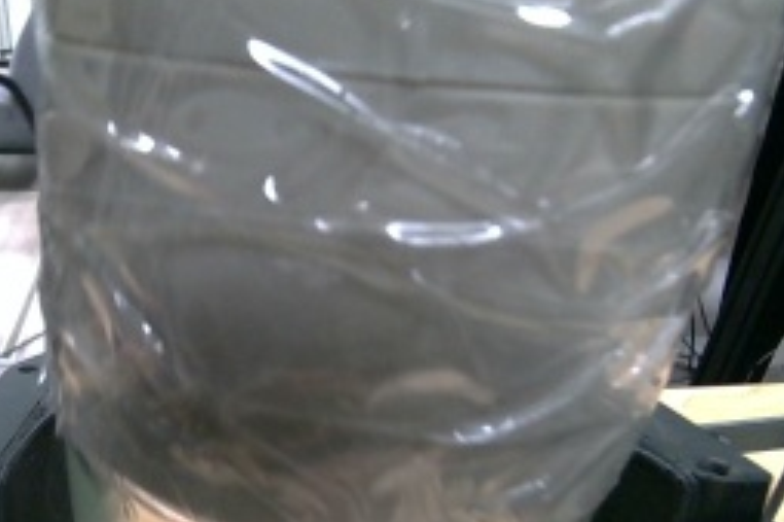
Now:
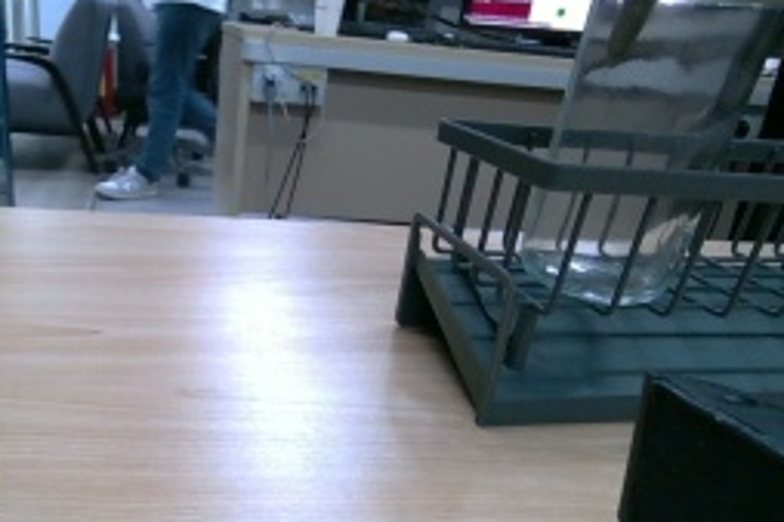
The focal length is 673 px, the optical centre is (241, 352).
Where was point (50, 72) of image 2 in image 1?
[9, 88]
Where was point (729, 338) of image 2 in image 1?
out of view
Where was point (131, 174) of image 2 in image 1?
hidden
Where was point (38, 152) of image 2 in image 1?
[9, 171]
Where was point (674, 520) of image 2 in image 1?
on the gripper
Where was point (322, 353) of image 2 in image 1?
out of view
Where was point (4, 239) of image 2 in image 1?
out of view
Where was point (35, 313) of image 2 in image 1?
out of view
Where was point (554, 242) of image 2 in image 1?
out of view
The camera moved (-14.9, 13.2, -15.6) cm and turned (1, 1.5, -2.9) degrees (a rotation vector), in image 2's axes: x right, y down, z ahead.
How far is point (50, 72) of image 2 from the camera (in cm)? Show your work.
In image 1: (9, 88)
Lens distortion: small
Without the rotation = (9, 88) rotated by (-1, -1.5, 2.9) degrees = (4, 87)
Disparity in x = 4 - 50 = -46 px
Pixels from centre = 4 - 241 = -237 px
Depth = (focal length * move right - pixels from centre * move ahead) / disparity = (673 * (-14.9) - (-237) * (-15.6)) / (-46) = (-10027.7 - 3697.2) / (-46) = -13724.9 / (-46) = 298.4 cm
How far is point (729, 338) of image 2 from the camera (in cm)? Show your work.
In image 1: out of view, so can't triangulate
Estimated depth: about 30.5 cm
